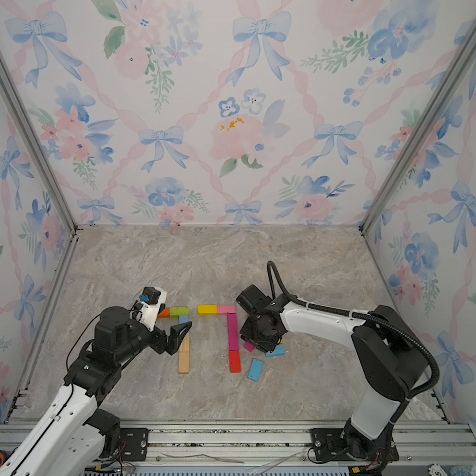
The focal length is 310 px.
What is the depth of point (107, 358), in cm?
59.2
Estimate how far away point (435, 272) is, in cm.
90.6
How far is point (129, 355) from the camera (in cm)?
64.2
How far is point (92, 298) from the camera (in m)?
1.03
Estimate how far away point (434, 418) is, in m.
0.80
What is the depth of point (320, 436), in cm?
76.8
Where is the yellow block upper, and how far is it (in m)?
(203, 310), 0.989 m
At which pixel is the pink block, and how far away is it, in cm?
(222, 310), 99.1 cm
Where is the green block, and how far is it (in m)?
(174, 312), 0.983 m
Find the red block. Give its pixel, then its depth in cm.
(235, 365), 88.6 cm
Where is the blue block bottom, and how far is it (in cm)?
(255, 373), 86.6 cm
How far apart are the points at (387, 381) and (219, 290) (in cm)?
61.7
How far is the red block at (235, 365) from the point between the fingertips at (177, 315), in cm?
25.8
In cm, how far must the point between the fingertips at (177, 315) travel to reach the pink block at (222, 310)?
25.9
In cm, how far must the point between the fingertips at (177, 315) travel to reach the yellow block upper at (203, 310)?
23.3
